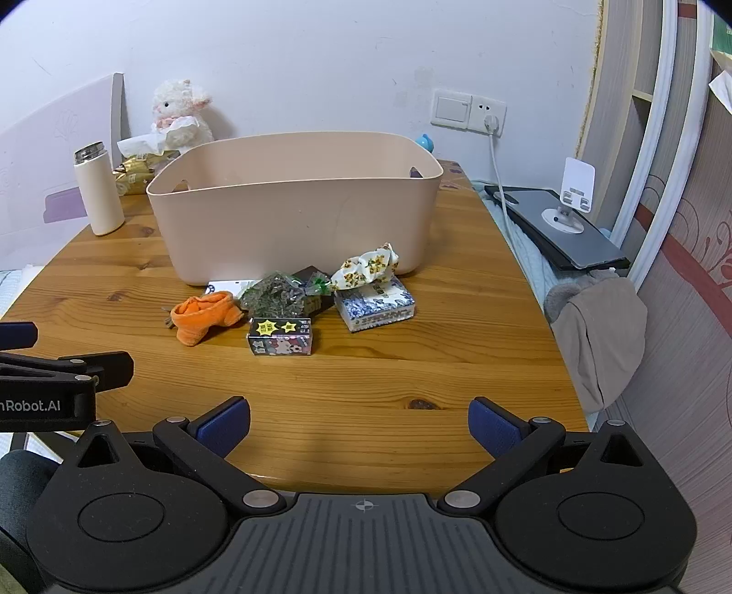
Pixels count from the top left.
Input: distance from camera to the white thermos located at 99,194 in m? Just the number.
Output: 0.390
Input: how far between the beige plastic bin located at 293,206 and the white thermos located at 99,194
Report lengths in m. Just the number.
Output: 0.391
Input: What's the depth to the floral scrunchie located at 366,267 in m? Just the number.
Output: 0.286
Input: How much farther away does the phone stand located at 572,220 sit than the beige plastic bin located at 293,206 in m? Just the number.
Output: 0.336
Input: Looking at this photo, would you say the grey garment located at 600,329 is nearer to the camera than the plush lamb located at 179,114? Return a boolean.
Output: true
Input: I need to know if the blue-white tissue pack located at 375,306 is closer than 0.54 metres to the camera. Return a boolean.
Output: true
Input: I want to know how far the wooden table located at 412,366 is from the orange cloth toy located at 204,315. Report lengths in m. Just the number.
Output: 0.185
